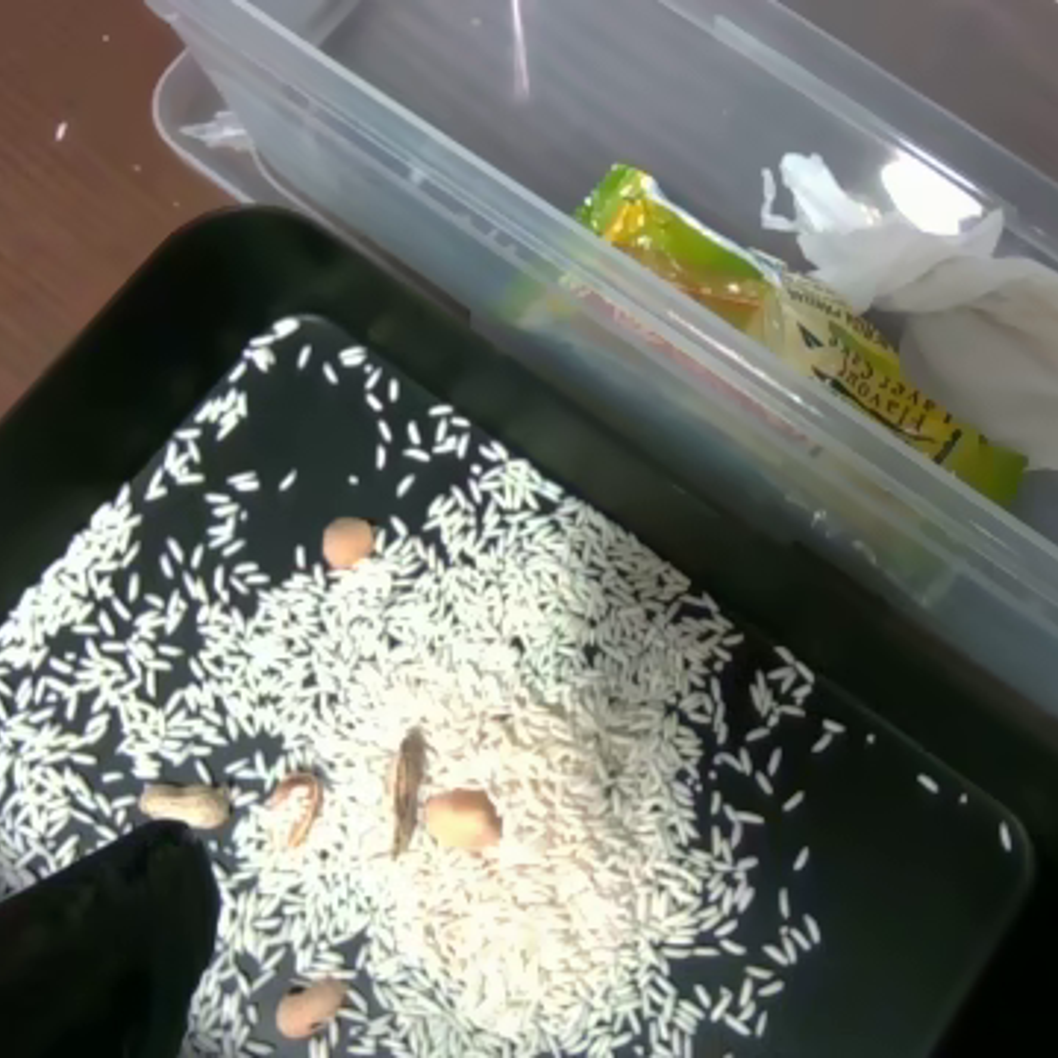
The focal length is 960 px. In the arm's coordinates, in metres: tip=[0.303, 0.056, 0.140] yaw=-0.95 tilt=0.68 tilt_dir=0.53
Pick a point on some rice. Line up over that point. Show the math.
Rice: at (495, 768)
Going straight down, the gripper lands at: (597, 798)
Offset right in the picture ≈ -0.026 m
Offset up in the picture ≈ 0.007 m
Picture right, in the arm's axes = (cos(yaw), sin(yaw)) = (cos(-0.95), sin(-0.95)) = (0.582, -0.813)
Picture up, in the arm's axes = (-sin(yaw), cos(yaw)) = (0.813, 0.582)
Move = offset right × picture right + offset up × picture up = -0.026 × (0.582, -0.813) + 0.007 × (0.813, 0.582) = (-0.009, 0.025) m
Target = tip + move = (0.303, 0.056) + (-0.009, 0.025) = (0.294, 0.081) m
Length of the move = √((-0.009)² + 0.025²) = 0.027 m
Lined up before the move (within 0.02 m)? 0.027 ≥ 0.02, so no
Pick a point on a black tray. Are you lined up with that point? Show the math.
Black tray: at (51, 412)
Going straight down, the gripper lands at: (597, 798)
Offset right in the picture ≈ -0.130 m
Offset up in the picture ≈ 0.087 m
Picture right, in the arm's axes = (cos(yaw), sin(yaw)) = (cos(-0.95), sin(-0.95)) = (0.582, -0.813)
Picture up, in the arm's axes = (-sin(yaw), cos(yaw)) = (0.813, 0.582)
Move = offset right × picture right + offset up × picture up = -0.130 × (0.582, -0.813) + 0.087 × (0.813, 0.582) = (-0.005, 0.156) m
Target = tip + move = (0.303, 0.056) + (-0.005, 0.156) = (0.298, 0.212) m
Length of the move = √((-0.005)² + 0.156²) = 0.156 m
Lined up (within 0.02 m)? 0.156 ≥ 0.02, so no
